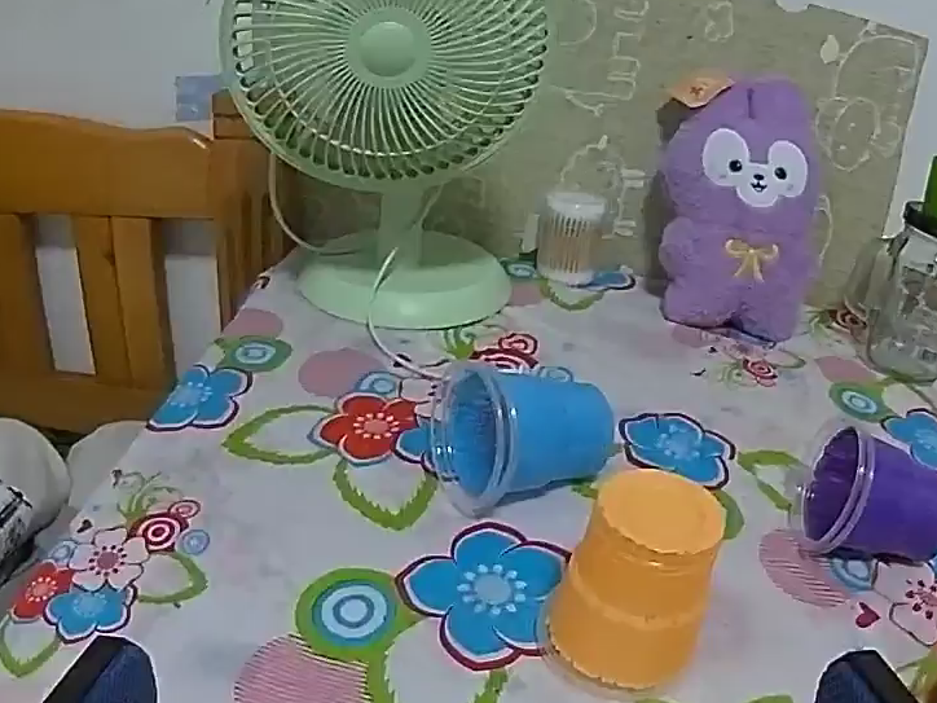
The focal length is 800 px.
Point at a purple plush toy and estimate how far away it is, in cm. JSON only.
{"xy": [740, 216], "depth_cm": 59.8}
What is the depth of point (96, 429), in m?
0.798
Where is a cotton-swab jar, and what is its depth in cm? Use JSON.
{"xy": [571, 240], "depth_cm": 67.6}
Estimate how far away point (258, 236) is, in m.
0.698
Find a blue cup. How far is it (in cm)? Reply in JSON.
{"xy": [524, 438], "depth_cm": 39.0}
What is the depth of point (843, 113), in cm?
63.3
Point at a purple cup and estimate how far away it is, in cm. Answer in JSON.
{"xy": [879, 492], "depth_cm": 37.0}
